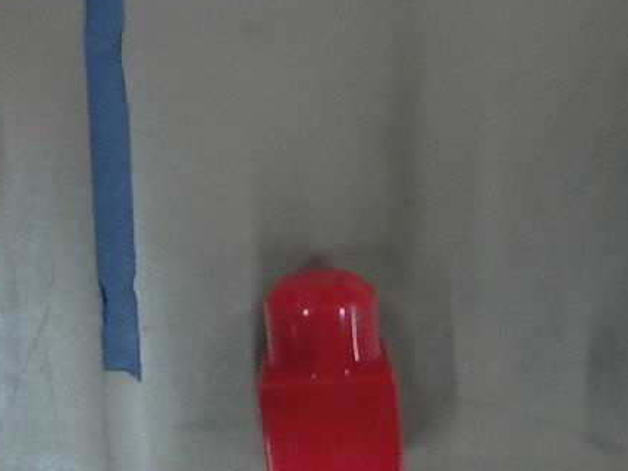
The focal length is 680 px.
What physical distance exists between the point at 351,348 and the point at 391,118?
0.059 meters

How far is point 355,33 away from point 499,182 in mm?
52

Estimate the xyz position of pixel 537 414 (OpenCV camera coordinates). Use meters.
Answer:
(0.060, 0.048, 0.185)

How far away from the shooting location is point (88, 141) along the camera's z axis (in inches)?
6.78

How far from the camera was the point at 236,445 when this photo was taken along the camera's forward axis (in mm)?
186

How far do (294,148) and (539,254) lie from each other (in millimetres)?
69

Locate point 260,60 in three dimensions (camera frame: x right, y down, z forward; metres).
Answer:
(-0.013, -0.043, 0.170)

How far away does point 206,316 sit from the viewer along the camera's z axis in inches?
7.07

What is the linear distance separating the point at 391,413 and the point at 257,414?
0.047 metres

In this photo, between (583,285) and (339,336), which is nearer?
(339,336)

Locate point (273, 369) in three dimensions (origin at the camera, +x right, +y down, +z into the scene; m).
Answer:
(-0.009, 0.031, 0.157)

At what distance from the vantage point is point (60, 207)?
175mm

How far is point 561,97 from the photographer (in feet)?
0.564

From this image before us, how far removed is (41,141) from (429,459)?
0.437 ft

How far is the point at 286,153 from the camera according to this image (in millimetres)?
173

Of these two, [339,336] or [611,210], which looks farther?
[611,210]

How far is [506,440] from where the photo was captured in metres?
0.186

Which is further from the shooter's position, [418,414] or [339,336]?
[418,414]

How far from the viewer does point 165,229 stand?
17.6 centimetres

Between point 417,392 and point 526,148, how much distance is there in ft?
0.227

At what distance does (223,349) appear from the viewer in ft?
0.595
